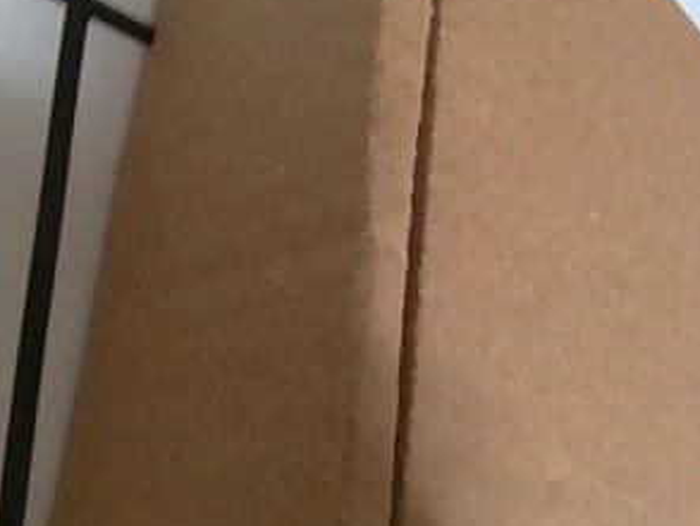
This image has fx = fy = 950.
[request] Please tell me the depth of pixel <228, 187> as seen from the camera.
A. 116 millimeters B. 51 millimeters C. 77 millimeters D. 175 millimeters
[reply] A
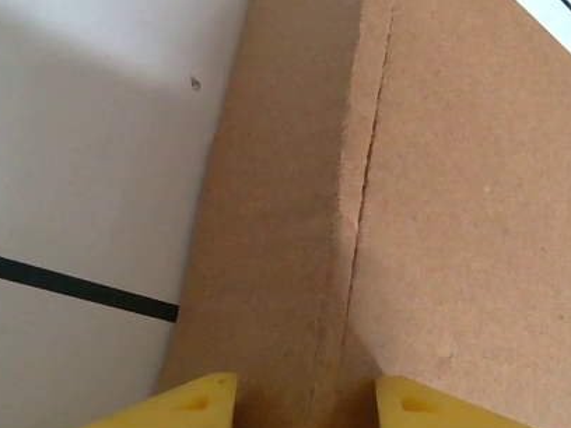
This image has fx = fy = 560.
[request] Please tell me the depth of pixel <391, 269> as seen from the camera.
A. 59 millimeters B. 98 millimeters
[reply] B
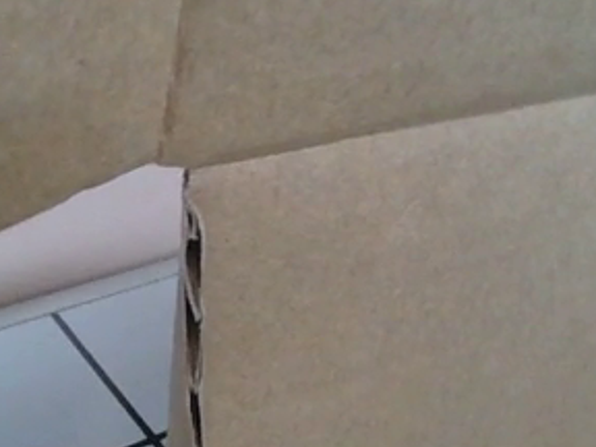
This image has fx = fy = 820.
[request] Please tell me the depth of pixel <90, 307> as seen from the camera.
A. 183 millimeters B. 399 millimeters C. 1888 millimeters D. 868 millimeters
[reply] B
